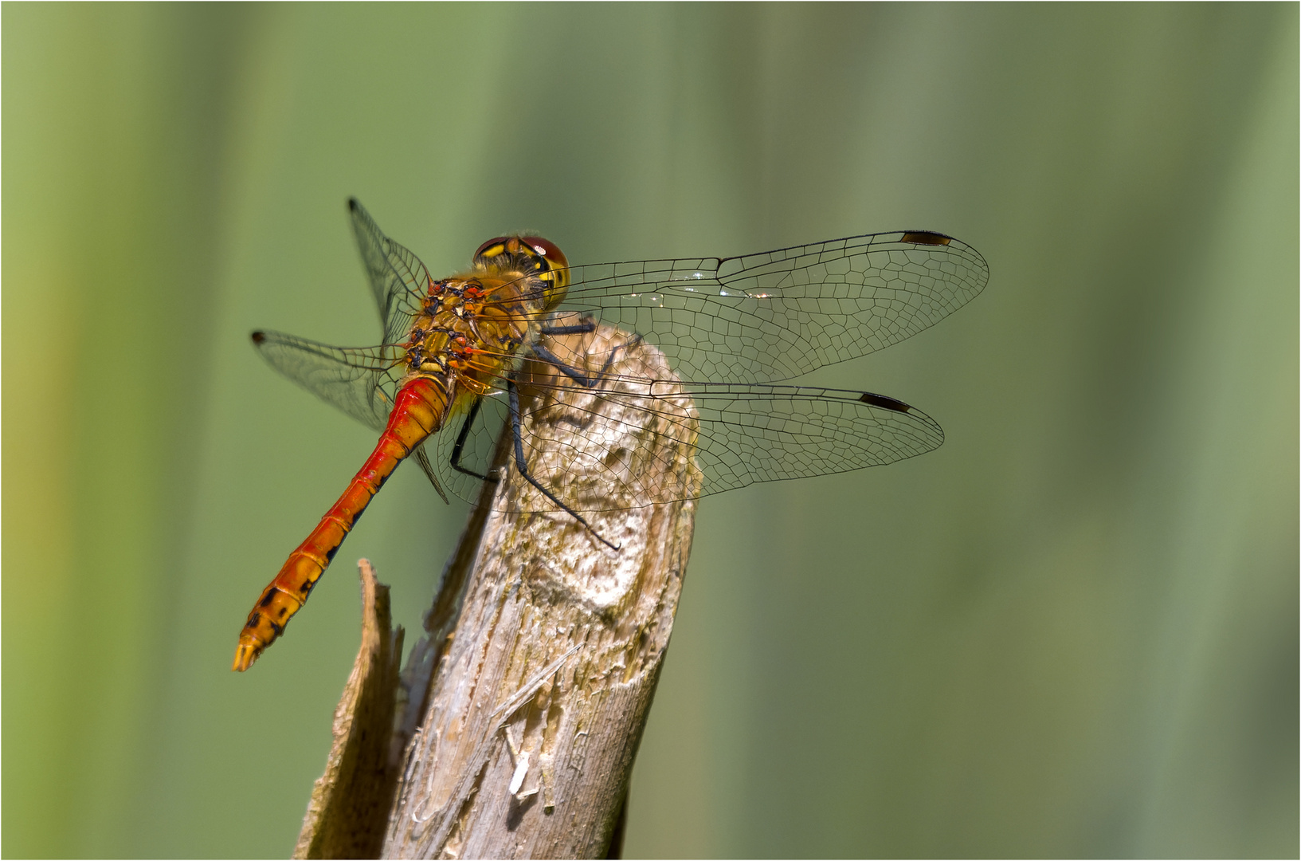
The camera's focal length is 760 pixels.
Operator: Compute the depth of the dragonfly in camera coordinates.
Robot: ~2.0 in.
